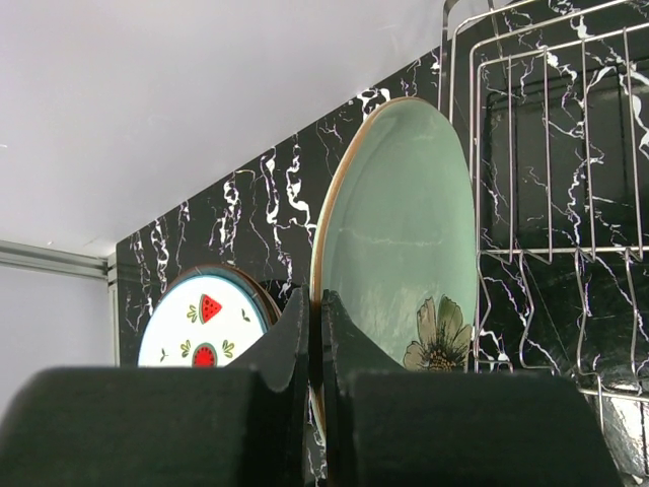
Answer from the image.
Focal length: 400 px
- What's the distance from my viewpoint to the spot at column 591, row 165? [inches] Just the number.
= 13.6
- What's the distance from my viewpoint to the spot at column 263, row 128? [inches] Just the number.
= 20.1
- What's the distance from my viewpoint to the spot at column 124, row 306? [inches] Just the number.
= 25.3
- What's the distance from my viewpoint to the spot at column 541, row 333? [inches] Just the number.
= 13.2
- What's the distance from my viewpoint to the spot at column 126, row 51? [inches] Just the number.
= 14.5
- What's the distance from my viewpoint to the spot at column 191, row 144? [inches] Just the number.
= 19.9
- 10 in — is the spot at column 320, row 146 closer than that to the camera? Reply YES or NO.
= NO
